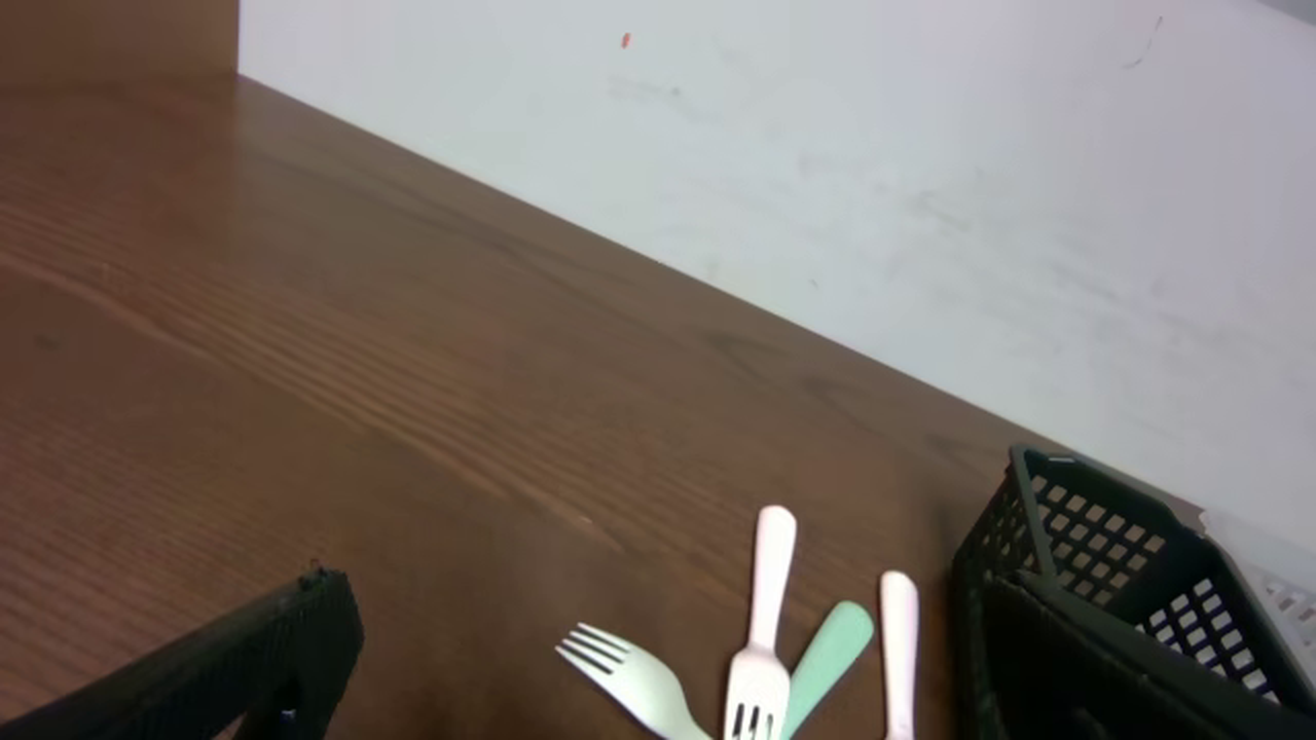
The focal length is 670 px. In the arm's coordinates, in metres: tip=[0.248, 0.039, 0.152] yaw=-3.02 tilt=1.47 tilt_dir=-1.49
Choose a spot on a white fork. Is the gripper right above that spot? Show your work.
White fork: at (761, 679)
Spot straight below the gripper: below the picture
Gap right in the picture ≈ 0.113 m
Gap up in the picture ≈ 0.118 m
Picture right, in the arm's axes = (cos(yaw), sin(yaw)) = (cos(-3.02), sin(-3.02)) = (-0.993, -0.121)
Picture up, in the arm's axes = (-sin(yaw), cos(yaw)) = (0.121, -0.993)
Move = gap right × picture right + gap up × picture up = 0.113 × (-0.993, -0.121) + 0.118 × (0.121, -0.993) = (-0.098, -0.131) m
Goal = tip + move = (0.248, 0.039) + (-0.098, -0.131) = (0.150, -0.092) m
Length of the move = √((-0.098)² + (-0.131)²) = 0.164 m
Lined up (within 0.02 m)? 0.164 ≥ 0.02, so no
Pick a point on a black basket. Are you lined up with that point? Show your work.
Black basket: at (1072, 527)
Spot straight below the gripper: below the picture
Gap right in the picture ≈ 0.290 m
Gap up in the picture ≈ 0.211 m
Picture right, in the arm's axes = (cos(yaw), sin(yaw)) = (cos(-3.02), sin(-3.02)) = (-0.993, -0.121)
Picture up, in the arm's axes = (-sin(yaw), cos(yaw)) = (0.121, -0.993)
Move = gap right × picture right + gap up × picture up = 0.290 × (-0.993, -0.121) + 0.211 × (0.121, -0.993) = (-0.262, -0.245) m
Goal = tip + move = (0.248, 0.039) + (-0.262, -0.245) = (-0.014, -0.206) m
Length of the move = √((-0.262)² + (-0.245)²) = 0.359 m
Lined up (within 0.02 m)? 0.359 ≥ 0.02, so no
